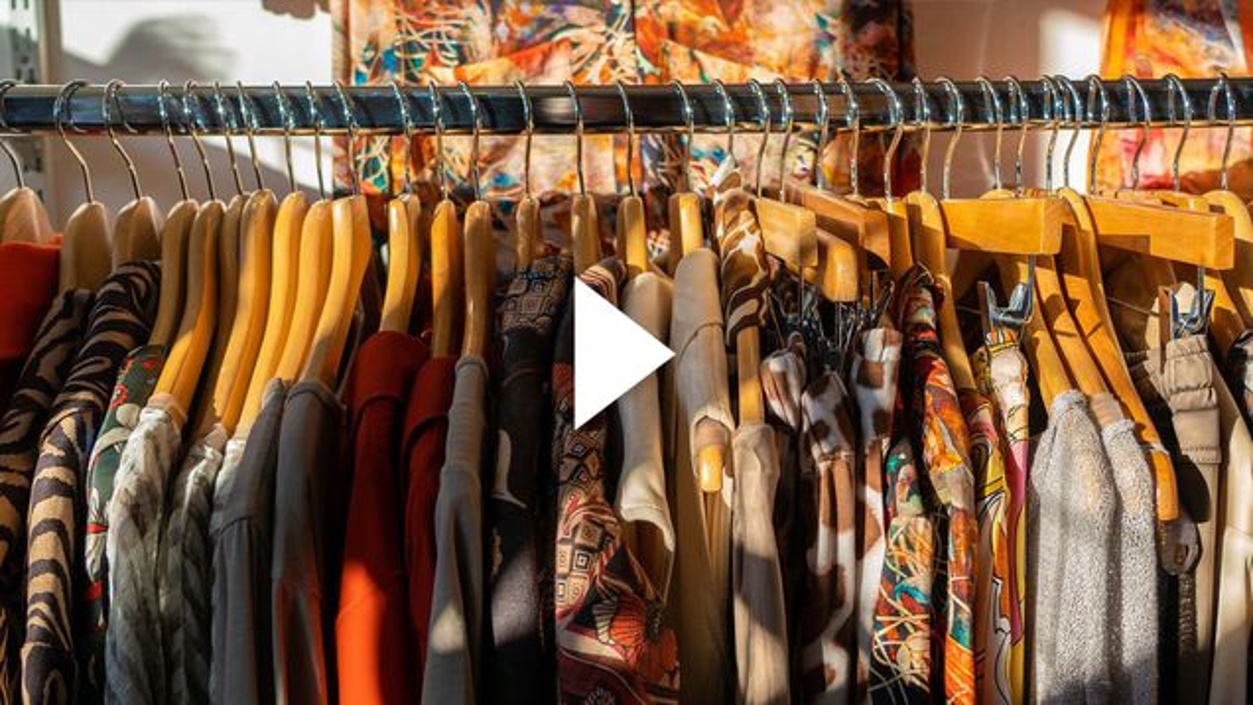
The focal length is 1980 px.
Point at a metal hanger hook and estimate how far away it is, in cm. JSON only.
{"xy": [895, 132], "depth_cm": 132.1}
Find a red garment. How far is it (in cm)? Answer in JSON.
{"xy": [424, 487], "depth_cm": 112.7}
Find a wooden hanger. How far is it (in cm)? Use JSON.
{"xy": [1100, 329], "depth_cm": 127.1}
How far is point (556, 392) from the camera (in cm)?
116.4
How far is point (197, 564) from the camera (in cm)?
113.8
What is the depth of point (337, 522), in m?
1.158
